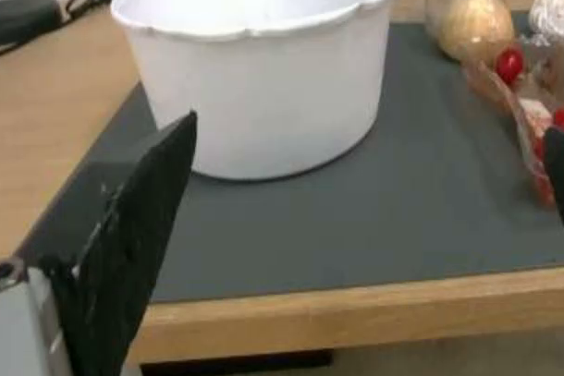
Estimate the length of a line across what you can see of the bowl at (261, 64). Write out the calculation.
Real size: about 18.1 cm
Endpoints: (140, 79), (385, 50)
Size in the image = sqrt((385 - 140)^2 + (79 - 50)^2) = 247 px
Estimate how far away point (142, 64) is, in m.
0.31
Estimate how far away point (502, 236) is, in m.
0.27
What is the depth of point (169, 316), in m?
0.24
